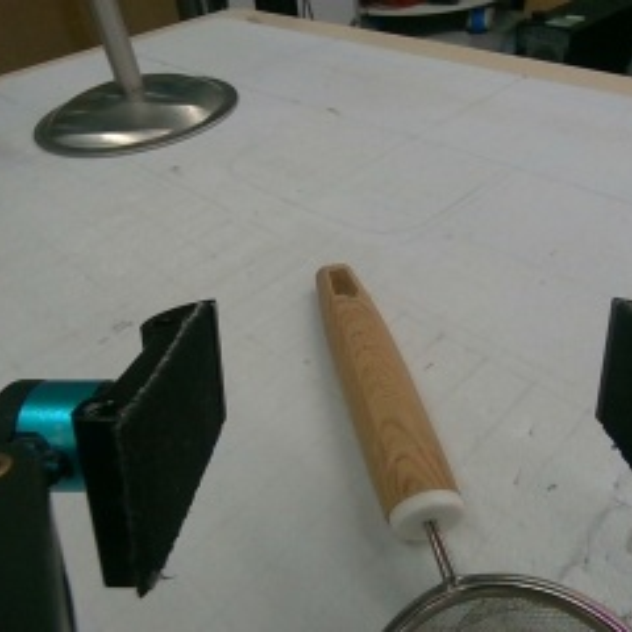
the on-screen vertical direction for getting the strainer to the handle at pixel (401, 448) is up
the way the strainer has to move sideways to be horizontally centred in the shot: left.
